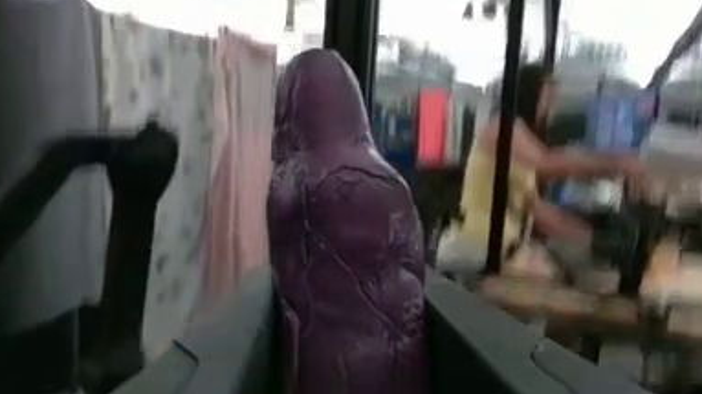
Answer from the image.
**Find the distance between the dark purple eggplant seen at (347,251) and the camera.
(A) 15 centimeters
(B) 23 centimeters
(C) 9 centimeters**
C

**Find the distance between the spot at (534,202) and the camera.
(A) 27 centimeters
(B) 98 centimeters
(C) 187 centimeters
(D) 51 centimeters**
C

**Find the distance between the spot at (204,180) and the camera.
(A) 310 centimeters
(B) 167 centimeters**
A

**Find the distance between the spot at (543,10) and the camera.
(A) 122 centimeters
(B) 72 centimeters
(C) 42 centimeters
(D) 206 centimeters**
D

**Find the distance between the spot at (402,191) and the camera.
(A) 5 centimeters
(B) 40 centimeters
(C) 10 centimeters
(D) 20 centimeters**
C

